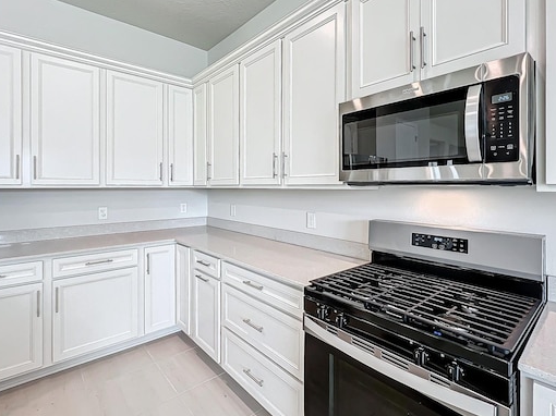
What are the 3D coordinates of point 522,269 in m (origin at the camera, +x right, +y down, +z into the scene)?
(0.97, 0.24, 1.25)

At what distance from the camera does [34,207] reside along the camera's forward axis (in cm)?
259

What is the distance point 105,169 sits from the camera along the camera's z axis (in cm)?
264

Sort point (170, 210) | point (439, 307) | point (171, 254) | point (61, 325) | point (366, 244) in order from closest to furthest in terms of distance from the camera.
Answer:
point (439, 307)
point (366, 244)
point (61, 325)
point (171, 254)
point (170, 210)

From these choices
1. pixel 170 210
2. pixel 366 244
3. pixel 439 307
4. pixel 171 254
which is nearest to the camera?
pixel 439 307

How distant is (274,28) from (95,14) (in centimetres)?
189

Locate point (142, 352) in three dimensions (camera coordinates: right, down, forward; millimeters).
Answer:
(-1087, 1149, 2626)

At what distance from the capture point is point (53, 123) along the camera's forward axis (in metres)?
2.37

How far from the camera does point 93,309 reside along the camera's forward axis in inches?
94.9

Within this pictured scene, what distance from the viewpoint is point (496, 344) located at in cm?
87

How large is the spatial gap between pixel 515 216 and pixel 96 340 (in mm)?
2765

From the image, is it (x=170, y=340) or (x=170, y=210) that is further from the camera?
(x=170, y=210)

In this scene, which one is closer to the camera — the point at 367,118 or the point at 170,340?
the point at 367,118

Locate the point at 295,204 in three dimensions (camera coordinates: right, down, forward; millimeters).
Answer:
(141, -37, 2470)

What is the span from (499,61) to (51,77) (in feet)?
9.22

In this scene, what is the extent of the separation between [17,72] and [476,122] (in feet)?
9.29

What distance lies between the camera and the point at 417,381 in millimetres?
1027

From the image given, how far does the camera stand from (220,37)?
3.24m

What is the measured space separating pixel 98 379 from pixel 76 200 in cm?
145

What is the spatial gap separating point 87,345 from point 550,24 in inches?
122

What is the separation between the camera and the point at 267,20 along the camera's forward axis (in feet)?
8.95

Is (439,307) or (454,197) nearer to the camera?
(439,307)

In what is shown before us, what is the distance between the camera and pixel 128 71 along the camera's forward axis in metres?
2.69
